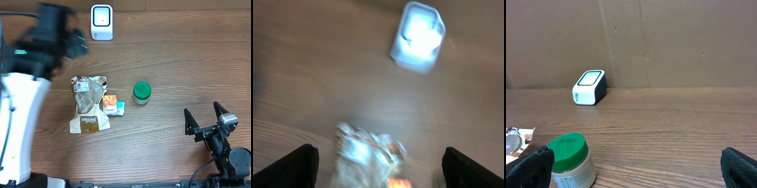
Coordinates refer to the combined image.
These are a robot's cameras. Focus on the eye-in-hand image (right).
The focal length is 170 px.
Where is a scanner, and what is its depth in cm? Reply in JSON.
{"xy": [588, 87], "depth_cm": 57.4}
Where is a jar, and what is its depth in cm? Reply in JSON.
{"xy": [571, 159], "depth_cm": 25.3}
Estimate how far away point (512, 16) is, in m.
0.711
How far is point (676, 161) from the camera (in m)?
0.321
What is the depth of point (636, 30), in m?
0.585
